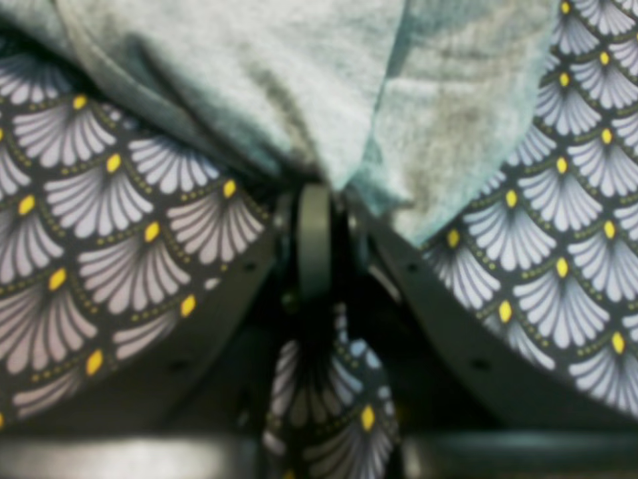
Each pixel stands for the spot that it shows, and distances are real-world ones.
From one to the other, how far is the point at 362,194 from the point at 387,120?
0.090 ft

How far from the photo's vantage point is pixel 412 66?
0.122 m

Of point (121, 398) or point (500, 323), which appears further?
point (500, 323)

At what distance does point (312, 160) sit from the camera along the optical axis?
0.108 meters

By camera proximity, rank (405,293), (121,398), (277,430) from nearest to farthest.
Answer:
(121,398) → (405,293) → (277,430)

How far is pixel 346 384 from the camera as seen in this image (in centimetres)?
10.5

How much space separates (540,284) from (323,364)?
77 mm

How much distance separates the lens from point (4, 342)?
0.102 meters

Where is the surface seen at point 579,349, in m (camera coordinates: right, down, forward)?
(0.084, 0.035, 0.113)

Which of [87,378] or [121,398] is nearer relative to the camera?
[121,398]

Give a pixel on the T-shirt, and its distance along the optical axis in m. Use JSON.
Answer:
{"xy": [306, 80], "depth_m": 0.115}

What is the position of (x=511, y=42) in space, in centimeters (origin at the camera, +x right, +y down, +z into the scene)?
(6.5, -6.6, 11.9)

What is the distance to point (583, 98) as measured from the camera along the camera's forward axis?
0.468 ft

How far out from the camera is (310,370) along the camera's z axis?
0.344 feet

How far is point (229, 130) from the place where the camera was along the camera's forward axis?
111 millimetres

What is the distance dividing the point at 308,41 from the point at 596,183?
0.117 metres

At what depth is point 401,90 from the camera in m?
0.121

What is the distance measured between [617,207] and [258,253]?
13.2 centimetres
